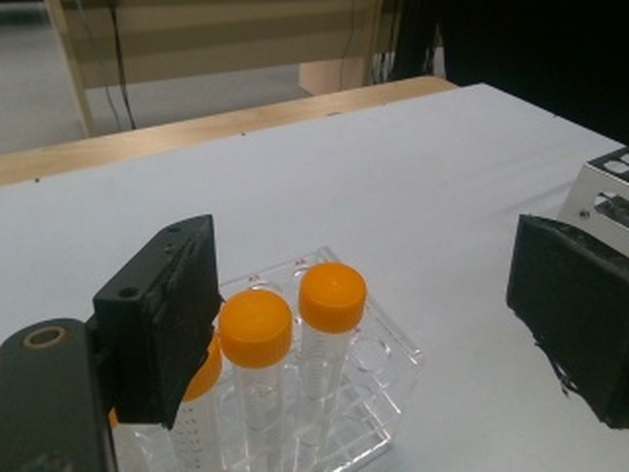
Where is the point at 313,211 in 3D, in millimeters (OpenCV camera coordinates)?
(-1, -21, 367)

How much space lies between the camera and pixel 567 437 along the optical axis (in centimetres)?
22.3

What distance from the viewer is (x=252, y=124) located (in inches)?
20.81

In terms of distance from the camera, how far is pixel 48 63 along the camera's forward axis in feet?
8.47

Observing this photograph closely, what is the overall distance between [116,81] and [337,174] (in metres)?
1.31

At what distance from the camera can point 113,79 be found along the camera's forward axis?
4.673 ft

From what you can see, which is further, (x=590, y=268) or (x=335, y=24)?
(x=335, y=24)

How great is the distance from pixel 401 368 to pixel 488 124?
44.4cm

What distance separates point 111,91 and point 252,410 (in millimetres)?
1530

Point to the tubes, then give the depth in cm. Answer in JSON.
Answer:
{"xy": [321, 347], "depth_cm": 13.8}

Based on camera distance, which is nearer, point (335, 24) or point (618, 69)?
point (618, 69)

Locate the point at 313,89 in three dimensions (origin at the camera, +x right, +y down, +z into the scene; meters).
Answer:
(-0.004, -0.797, 2.321)

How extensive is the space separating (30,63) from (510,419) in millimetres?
3170

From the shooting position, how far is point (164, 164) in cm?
41.2

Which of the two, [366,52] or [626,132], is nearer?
[626,132]

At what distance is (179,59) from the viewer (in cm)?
148.8

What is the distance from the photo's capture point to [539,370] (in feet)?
0.83

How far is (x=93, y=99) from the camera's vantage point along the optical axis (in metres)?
1.46
